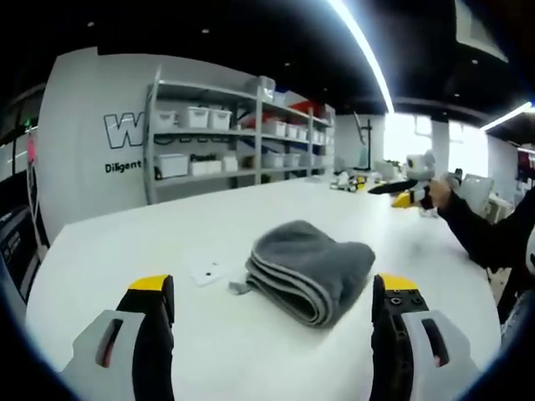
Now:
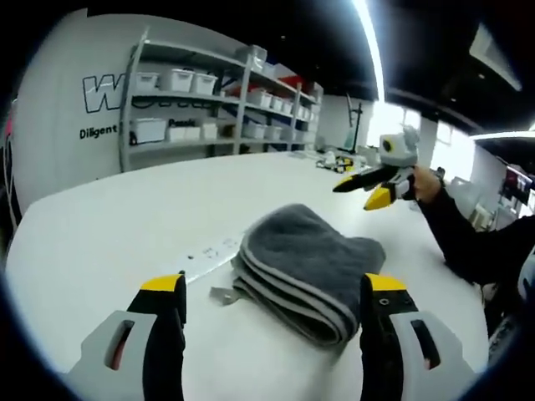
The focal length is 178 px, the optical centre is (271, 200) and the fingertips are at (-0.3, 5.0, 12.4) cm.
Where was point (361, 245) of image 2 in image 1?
[349, 247]
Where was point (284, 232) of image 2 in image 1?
[286, 240]
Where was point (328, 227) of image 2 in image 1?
[323, 235]
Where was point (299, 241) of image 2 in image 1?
[298, 246]
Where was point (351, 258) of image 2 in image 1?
[338, 256]
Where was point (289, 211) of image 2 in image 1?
[292, 225]
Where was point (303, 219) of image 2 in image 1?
[302, 230]
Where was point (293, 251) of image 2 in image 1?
[293, 253]
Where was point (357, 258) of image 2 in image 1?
[343, 256]
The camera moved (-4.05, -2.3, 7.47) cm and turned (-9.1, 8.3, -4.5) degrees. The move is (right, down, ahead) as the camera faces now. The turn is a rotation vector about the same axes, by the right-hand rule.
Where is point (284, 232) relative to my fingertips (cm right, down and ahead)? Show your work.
In image 1: (286, 240)
Lens distortion: small
Without the rotation = (286, 240) rotated by (9.1, -8.3, 4.5) degrees = (258, 211)
Disparity in x = 258 − 284 = -26 px
Pixels from centre = 258 − 271 = -13 px
Depth = (focal length × move right − pixels from centre × move ahead) ÷ disparity = (178 × (-4.05) − (-13) × 7.47) ÷ (-26) = (-720.9 − (-97.11)) ÷ (-26) = -623.79 ÷ (-26) = 24.0 cm
Right of the camera ≈ 1.8 cm
Down from the camera ≈ 4.5 cm
Offset = (right, down, depth) − fingertips = (1.8, 4.5, 24.0) − (-0.3, 5.0, 12.4) = (2.1, -0.5, 11.6) cm
Would the fingertips close on that exact spot? no
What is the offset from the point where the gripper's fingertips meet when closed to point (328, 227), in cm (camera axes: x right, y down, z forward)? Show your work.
In image 1: (323, 235)
Lens distortion: small
Without the rotation = (323, 235) rotated by (9.1, -8.3, 4.5) degrees = (294, 208)
Disparity in x = 294 − 328 = -34 px
Pixels from centre = 294 − 271 = 23 px
Depth = (focal length × move right − pixels from centre × move ahead) ÷ disparity = (178 × (-4.05) − 23 × 7.47) ÷ (-34) = (-720.9 − 171.81) ÷ (-34) = -892.71 ÷ (-34) = 26.3 cm
Right of the camera ≈ 8.8 cm
Down from the camera ≈ 4.3 cm
Offset = (right, down, depth) − fingertips = (8.8, 4.3, 26.3) − (-0.3, 5.0, 12.4) = (9.1, -0.7, 13.9) cm
Would the fingertips close on that exact spot? no
